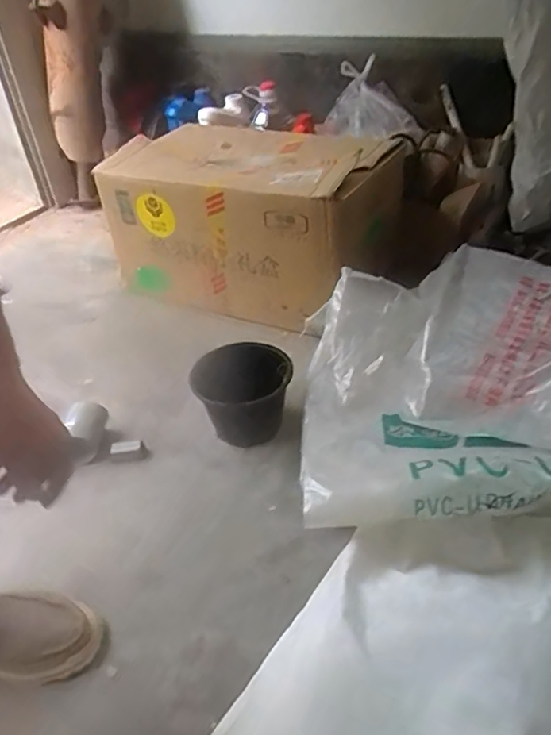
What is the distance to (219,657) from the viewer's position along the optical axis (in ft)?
2.243

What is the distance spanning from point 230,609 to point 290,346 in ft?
1.998

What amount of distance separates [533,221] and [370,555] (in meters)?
0.924

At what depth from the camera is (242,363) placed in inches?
37.86

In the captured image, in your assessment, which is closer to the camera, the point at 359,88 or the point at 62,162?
the point at 359,88

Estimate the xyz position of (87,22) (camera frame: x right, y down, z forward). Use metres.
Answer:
(-0.498, -0.915, 1.526)

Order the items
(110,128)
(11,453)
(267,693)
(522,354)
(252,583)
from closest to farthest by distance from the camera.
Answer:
(11,453), (267,693), (252,583), (522,354), (110,128)

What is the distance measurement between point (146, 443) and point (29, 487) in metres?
0.436

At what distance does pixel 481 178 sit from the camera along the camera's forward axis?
53.90 inches

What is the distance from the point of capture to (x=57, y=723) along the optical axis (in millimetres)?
654

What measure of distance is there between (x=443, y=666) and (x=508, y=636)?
0.264 feet

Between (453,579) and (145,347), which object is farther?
(145,347)

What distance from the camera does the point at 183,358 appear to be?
1186 millimetres

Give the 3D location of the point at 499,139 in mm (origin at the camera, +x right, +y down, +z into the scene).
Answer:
(512, -521, 1312)

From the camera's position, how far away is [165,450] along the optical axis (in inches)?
37.99

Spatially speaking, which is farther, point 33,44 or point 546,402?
point 33,44

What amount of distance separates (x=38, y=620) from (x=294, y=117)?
1.372 meters

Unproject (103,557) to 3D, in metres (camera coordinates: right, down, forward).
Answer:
(-0.245, 0.271, 0.820)

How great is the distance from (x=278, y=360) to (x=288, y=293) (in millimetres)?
240

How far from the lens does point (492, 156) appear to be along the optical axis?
139.6 centimetres

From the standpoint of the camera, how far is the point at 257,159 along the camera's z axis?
4.250 feet

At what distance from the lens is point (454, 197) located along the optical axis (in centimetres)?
142.8

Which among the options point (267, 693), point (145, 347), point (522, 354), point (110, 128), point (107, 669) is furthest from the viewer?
point (110, 128)
